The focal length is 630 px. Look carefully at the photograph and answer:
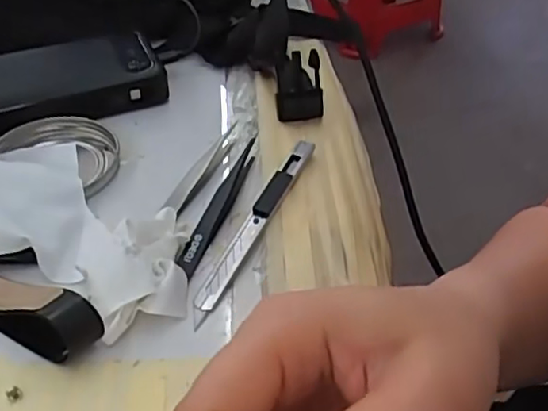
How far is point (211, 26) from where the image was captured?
1.572 feet

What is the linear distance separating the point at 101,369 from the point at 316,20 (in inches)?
13.44

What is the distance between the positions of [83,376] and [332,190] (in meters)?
0.167

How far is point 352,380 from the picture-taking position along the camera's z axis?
0.186 meters

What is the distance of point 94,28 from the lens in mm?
500

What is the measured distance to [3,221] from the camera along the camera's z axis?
12.06 inches

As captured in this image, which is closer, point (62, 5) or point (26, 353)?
point (26, 353)

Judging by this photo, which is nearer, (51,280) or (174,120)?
(51,280)

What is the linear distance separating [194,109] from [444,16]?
6.754 ft

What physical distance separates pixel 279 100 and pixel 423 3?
206.4 cm

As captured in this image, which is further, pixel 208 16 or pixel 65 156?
pixel 208 16

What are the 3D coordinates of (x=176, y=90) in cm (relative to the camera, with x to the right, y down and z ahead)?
(-7.1, -8.4, 45.5)

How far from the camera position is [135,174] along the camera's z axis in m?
0.375

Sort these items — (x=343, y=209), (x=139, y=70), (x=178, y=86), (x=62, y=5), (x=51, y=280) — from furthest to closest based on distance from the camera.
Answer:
1. (x=62, y=5)
2. (x=178, y=86)
3. (x=139, y=70)
4. (x=343, y=209)
5. (x=51, y=280)

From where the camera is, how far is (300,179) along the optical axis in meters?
0.355

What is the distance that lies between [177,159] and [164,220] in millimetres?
84

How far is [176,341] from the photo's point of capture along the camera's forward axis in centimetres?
28.3

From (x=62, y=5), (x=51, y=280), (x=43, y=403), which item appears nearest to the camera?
(x=43, y=403)

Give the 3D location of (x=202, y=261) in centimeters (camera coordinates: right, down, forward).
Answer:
(-3.7, 2.9, 31.9)

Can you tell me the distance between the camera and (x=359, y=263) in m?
0.323

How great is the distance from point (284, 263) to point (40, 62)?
0.241 m

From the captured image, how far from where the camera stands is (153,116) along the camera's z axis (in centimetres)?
43.0

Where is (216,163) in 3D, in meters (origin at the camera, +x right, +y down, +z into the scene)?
(-0.035, -0.025, 0.381)
